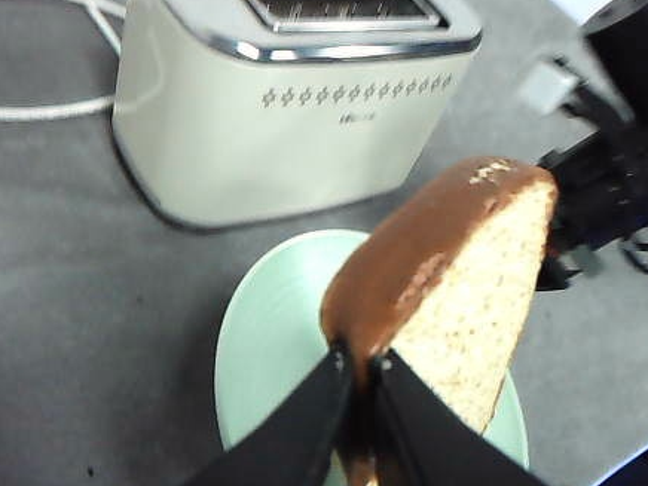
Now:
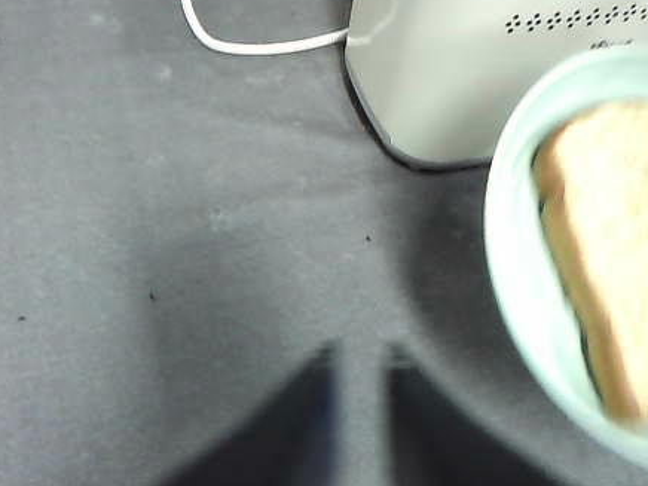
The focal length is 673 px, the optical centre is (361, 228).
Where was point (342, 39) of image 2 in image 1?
[109, 105]
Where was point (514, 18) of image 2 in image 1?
[270, 94]
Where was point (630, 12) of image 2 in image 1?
[370, 92]
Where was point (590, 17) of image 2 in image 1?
[336, 94]
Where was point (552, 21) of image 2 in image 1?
[303, 97]
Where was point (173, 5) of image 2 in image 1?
out of view
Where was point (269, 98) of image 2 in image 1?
[30, 164]
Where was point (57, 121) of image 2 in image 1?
out of view
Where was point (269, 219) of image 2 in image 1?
[30, 286]
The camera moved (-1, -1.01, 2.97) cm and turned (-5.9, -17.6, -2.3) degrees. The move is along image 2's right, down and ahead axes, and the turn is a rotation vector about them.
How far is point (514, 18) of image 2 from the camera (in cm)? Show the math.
Same point in image 1: (270, 94)
Lens distortion: small
With the camera's turn undone = (270, 94) rotated by (5.9, 17.6, 2.3) degrees = (486, 19)
Shift in x = 486 - 514 = -28 px
Pixels from centre = 486 - 361 = 125 px
Depth = (focal length × move right - pixels from centre × move ahead) / shift = (673 × (-1) - 125 × 2.97) / (-28) = (-673 - 371.25) / (-28) = -1044.25 / (-28) = 37.3 cm
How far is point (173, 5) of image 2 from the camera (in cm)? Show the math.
Same point in image 1: out of view, so can't triangulate
Depth by eye ≈ 57.8 cm
